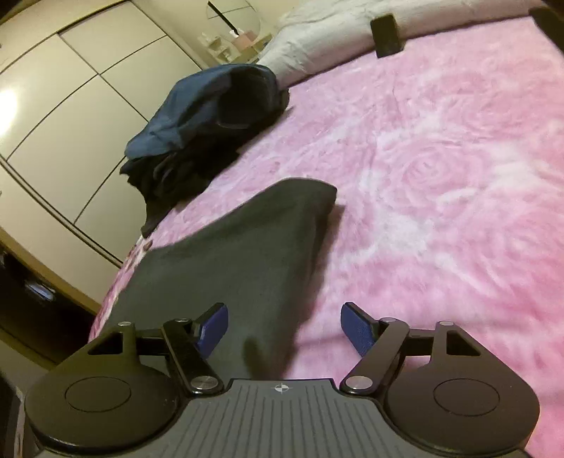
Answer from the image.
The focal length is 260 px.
1. Compare the depth of the spot at <247, 366> and the spot at <116, 121>; which is closer to the camera?
the spot at <247, 366>
2. How far does the spot at <474, 84> lie from the point of view of this shot?
~20.2 centimetres
3. How far does the camera sit from the spot at <211, 92>?
~46.7 centimetres
4. Out of the spot at <112, 296> and the spot at <78, 279>, which one is the farther away?
the spot at <78, 279>
5. How far back from the lens is the spot at <188, 179>?
~56.7 centimetres
6. Find the distance between the spot at <188, 179> and the spot at <116, 121>.
~137.1 centimetres
